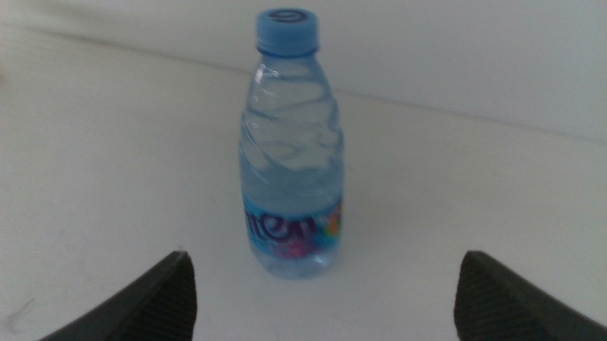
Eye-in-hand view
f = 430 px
The separation between the fingertips and the bottle near (291, 151) measures 12.7 centimeters.
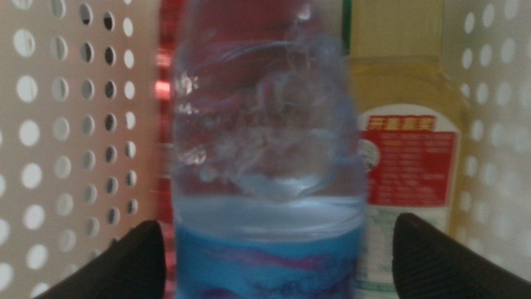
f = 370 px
The separation between the fingertips and the red drink can near (163, 81) measures 14.0 centimeters.
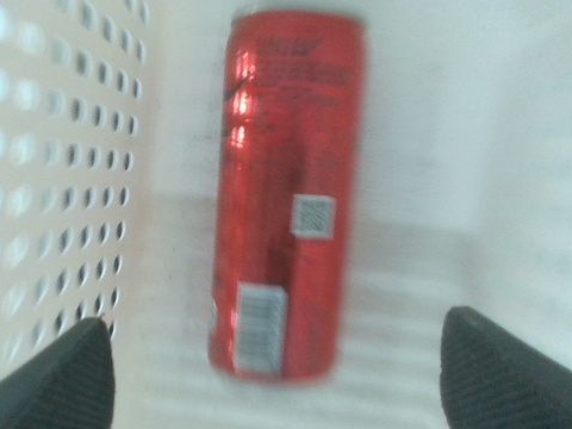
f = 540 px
The separation between the fingertips and the can near (287, 179) measures 9.0 centimeters.
